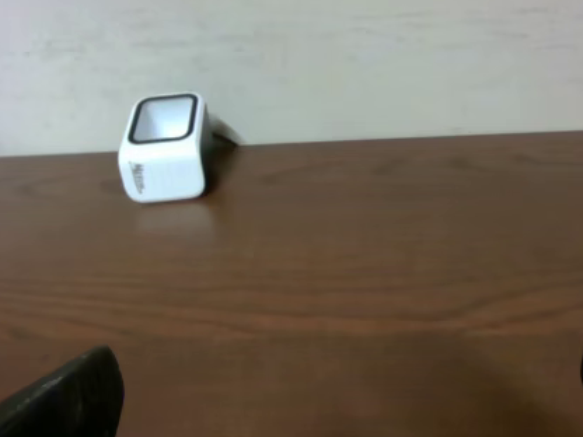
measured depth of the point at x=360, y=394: 279mm.
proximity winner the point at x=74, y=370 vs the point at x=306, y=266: The point at x=74, y=370.
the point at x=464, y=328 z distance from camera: 310mm.
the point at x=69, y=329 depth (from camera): 369mm.
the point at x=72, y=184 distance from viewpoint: 599mm.
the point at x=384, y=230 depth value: 424mm.
